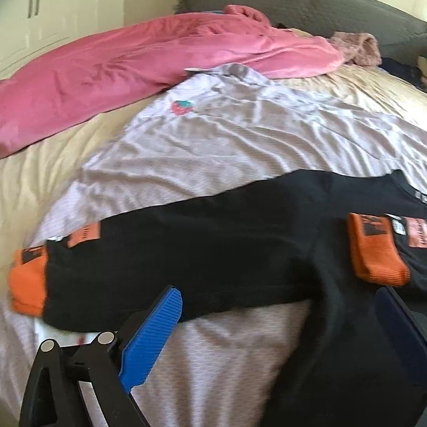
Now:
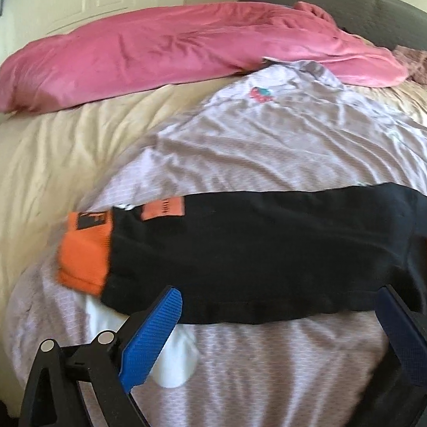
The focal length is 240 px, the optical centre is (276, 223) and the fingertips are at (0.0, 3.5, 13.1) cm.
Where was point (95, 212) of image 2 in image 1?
[34, 247]
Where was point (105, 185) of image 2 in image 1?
[40, 222]
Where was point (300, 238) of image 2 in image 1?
[195, 242]
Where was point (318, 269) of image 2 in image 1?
[210, 269]
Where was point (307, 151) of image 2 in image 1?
[214, 155]
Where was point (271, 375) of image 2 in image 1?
[175, 374]
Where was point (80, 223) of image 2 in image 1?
[24, 258]
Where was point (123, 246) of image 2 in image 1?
[56, 272]
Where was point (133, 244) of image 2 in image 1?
[62, 269]
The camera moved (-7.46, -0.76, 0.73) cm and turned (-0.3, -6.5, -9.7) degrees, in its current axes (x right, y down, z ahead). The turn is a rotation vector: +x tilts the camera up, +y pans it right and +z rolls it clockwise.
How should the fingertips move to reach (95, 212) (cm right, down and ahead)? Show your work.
In image 1: (34, 247)
Lens distortion: too large to triangulate
Depth ~ 18.2 cm
Right of the camera ~ -17.4 cm
Down from the camera ~ -1.0 cm
From the fingertips = (right, down, depth) - fingertips = (-17.4, -1.0, 18.2) - (0.0, 3.5, 13.1) = (-17.4, -4.5, 5.1) cm
If I closed now, would that point be between the fingertips? no
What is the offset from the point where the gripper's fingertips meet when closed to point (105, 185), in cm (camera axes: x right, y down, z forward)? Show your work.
In image 1: (40, 222)
Lens distortion: too large to triangulate
Depth ~ 20.8 cm
Right of the camera ~ -18.5 cm
Down from the camera ~ -4.0 cm
From the fingertips = (right, down, depth) - fingertips = (-18.5, -4.0, 20.8) - (0.0, 3.5, 13.1) = (-18.5, -7.5, 7.7) cm
If I closed now, would that point be between the fingertips? no
